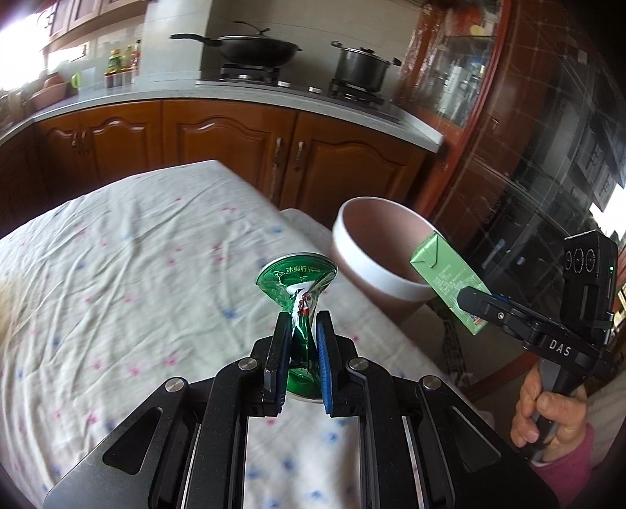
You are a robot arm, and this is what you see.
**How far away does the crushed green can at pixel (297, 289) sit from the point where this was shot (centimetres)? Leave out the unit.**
12

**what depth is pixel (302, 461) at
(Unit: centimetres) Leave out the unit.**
13

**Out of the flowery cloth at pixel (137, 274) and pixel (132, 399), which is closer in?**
pixel (132, 399)

